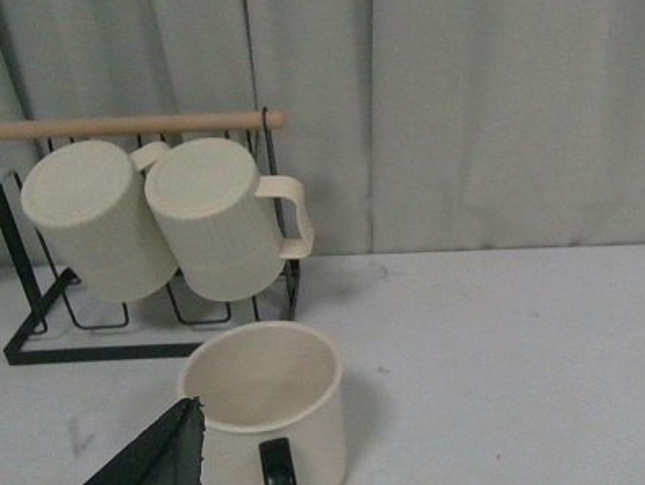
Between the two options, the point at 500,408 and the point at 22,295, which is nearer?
the point at 500,408

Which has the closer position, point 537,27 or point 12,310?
point 537,27

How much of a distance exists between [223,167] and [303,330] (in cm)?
12.5

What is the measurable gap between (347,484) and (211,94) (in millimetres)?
326

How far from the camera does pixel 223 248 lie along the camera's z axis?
453 millimetres

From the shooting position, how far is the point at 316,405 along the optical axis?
1.136ft

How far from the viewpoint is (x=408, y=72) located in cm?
53.0

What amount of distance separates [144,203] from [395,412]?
226 mm

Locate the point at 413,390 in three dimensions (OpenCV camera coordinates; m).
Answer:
(0.068, 0.110, 0.477)

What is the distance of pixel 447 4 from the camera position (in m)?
0.498

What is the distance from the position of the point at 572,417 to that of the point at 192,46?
0.400 meters

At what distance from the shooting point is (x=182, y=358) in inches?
21.11

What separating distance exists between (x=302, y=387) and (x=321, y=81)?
0.254 m

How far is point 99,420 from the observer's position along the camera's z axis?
48.2 cm

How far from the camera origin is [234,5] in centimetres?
50.7

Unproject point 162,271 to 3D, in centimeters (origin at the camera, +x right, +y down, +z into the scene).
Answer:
(-11.6, 2.1, 49.4)

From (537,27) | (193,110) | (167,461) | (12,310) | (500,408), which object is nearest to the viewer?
(167,461)

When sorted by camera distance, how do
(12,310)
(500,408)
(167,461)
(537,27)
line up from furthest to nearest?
1. (12,310)
2. (537,27)
3. (500,408)
4. (167,461)

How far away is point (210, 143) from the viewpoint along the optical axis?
46.3cm

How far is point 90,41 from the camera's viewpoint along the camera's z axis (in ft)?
1.718

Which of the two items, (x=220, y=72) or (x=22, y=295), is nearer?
(x=220, y=72)

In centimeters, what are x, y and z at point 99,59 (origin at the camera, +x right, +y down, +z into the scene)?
(-17.3, -14.3, 53.2)

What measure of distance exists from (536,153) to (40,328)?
45.8 centimetres
